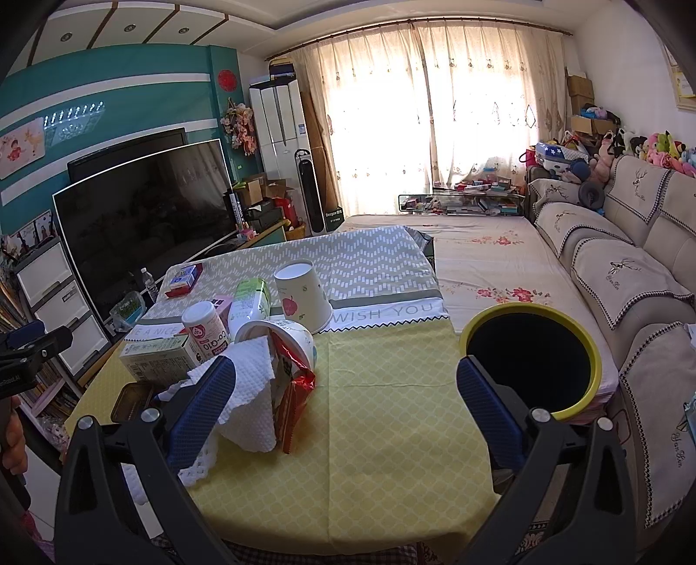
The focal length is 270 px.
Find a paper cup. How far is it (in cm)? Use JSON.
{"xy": [303, 297], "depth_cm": 33.0}
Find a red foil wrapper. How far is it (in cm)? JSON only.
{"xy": [293, 401], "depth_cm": 19.8}
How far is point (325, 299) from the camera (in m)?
0.364
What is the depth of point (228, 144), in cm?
211.9
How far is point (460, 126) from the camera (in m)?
2.215
